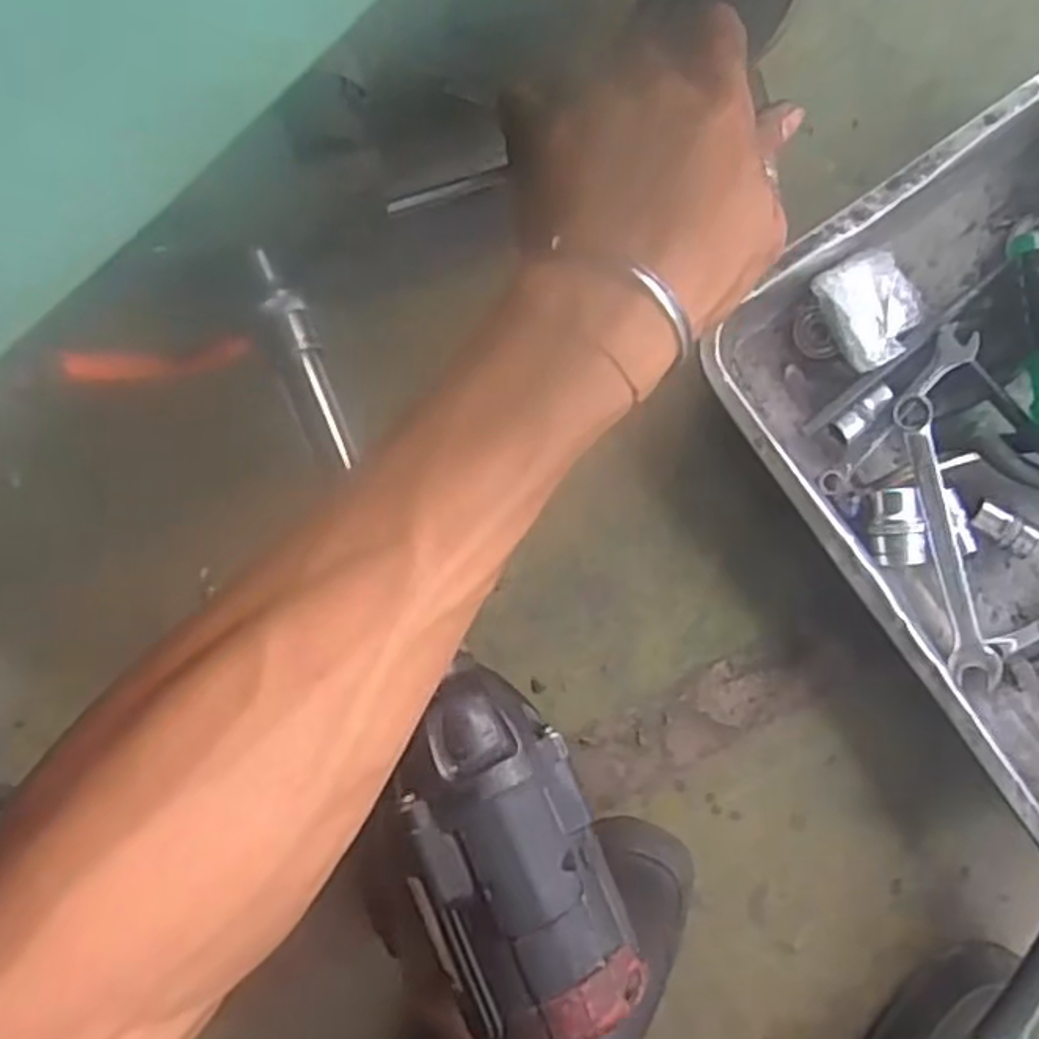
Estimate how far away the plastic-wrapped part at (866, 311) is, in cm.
54.0
